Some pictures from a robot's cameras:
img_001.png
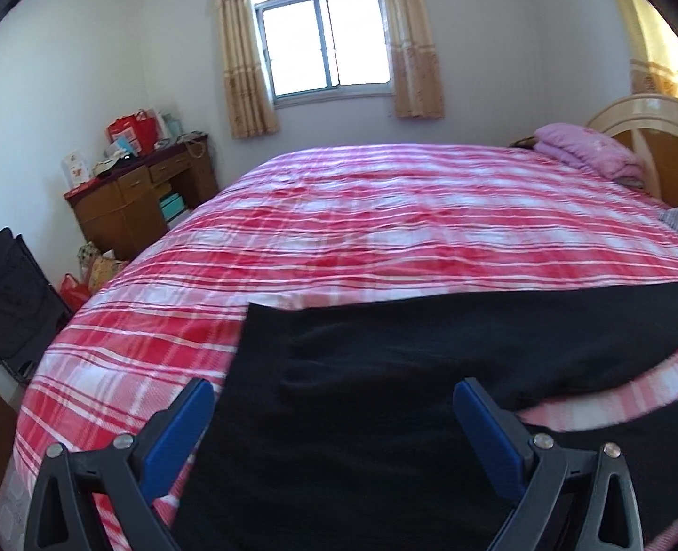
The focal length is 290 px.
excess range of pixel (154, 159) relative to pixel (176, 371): 1.33 m
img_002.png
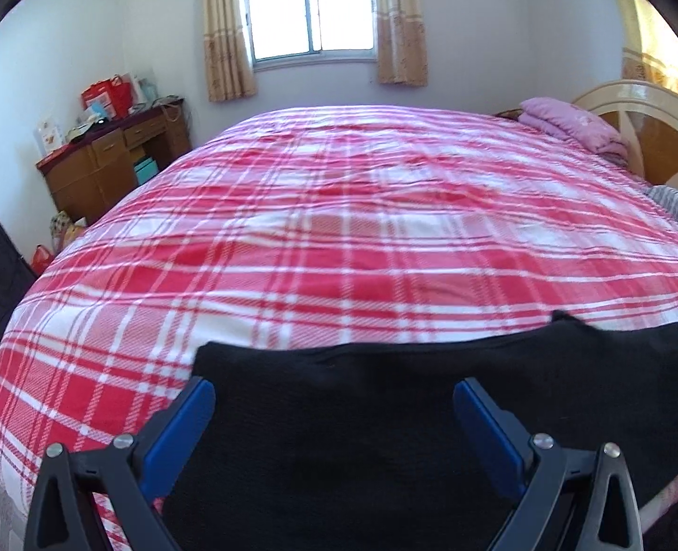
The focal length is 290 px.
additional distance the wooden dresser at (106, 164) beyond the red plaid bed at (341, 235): 0.93 m
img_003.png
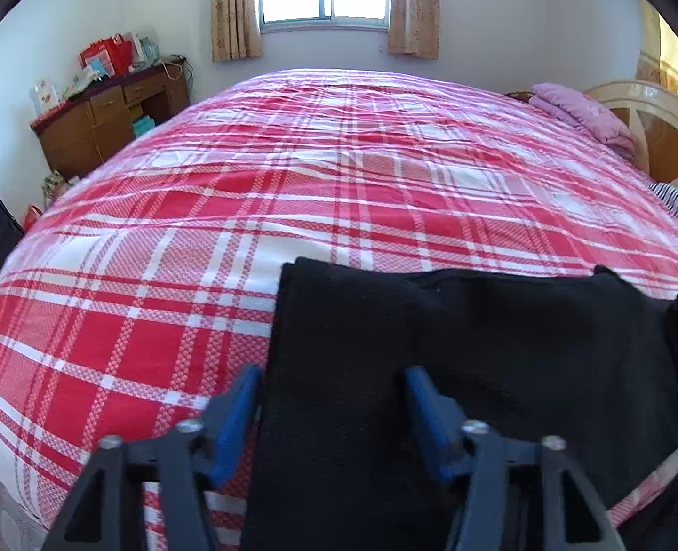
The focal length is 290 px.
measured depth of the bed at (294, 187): 0.21 m
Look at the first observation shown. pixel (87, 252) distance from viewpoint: 1.43 m
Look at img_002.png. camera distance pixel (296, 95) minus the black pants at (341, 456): 1.80 m
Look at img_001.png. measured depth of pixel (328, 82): 1.95 m
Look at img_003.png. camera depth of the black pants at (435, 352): 0.11 m
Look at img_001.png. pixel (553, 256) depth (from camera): 0.36 m
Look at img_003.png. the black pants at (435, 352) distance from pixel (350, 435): 0.05 m
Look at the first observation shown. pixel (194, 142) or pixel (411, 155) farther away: pixel (194, 142)
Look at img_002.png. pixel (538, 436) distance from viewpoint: 0.06 m
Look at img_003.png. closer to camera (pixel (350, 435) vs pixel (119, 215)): pixel (350, 435)
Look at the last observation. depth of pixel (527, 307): 0.12 m
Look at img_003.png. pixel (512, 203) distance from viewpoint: 0.24 m
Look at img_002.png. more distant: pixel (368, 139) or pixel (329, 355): pixel (368, 139)
